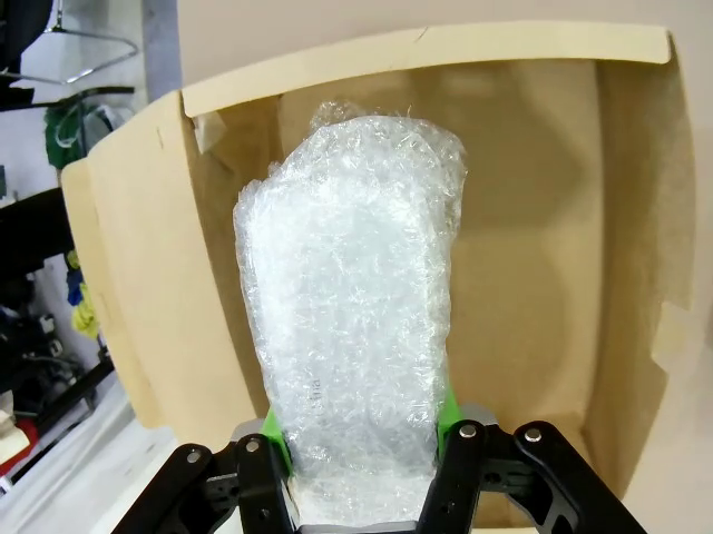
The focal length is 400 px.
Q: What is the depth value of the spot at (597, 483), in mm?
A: 76 millimetres
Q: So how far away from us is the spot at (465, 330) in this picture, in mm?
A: 236 millimetres
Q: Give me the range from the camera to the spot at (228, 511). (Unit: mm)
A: 99 millimetres
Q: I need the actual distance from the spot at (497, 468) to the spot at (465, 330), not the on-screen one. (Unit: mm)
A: 143 millimetres
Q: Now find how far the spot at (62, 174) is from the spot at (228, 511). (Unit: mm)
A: 286 millimetres
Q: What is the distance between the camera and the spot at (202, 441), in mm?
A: 237 millimetres
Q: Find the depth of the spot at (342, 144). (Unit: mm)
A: 99 millimetres
